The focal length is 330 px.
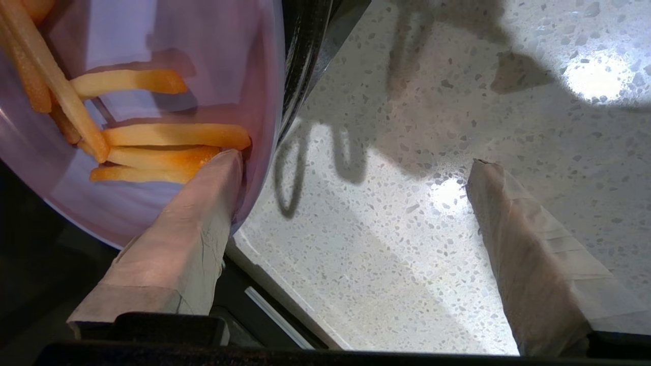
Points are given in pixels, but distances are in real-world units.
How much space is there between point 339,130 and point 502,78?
0.081 meters

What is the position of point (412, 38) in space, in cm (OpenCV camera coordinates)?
(3.8, -6.6, 14.7)

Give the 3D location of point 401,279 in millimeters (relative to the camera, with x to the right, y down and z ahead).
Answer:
(49, 62, 213)

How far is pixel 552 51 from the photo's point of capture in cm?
12.9

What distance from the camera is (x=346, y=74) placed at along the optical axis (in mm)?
164

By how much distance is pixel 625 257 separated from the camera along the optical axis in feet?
0.505

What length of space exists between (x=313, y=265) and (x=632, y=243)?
180 mm

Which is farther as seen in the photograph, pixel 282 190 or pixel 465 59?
pixel 282 190

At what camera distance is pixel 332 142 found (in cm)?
18.5

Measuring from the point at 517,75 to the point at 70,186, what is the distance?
0.224 metres

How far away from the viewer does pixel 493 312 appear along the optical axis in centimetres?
19.7

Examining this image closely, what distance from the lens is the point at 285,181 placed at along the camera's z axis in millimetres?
215

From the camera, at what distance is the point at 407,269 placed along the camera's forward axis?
0.679ft

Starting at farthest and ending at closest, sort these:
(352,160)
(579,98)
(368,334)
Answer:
(368,334), (352,160), (579,98)

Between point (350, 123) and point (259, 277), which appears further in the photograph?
point (259, 277)

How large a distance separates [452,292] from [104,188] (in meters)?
0.209

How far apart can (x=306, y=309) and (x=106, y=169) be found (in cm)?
18.2

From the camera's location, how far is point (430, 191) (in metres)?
0.176

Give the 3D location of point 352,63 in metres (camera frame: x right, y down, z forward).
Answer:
(0.012, -0.060, 0.161)

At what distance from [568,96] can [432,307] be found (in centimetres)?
14.6

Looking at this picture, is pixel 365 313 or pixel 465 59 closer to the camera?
pixel 465 59

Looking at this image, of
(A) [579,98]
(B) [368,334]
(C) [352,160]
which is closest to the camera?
(A) [579,98]

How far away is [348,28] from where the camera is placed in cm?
15.3
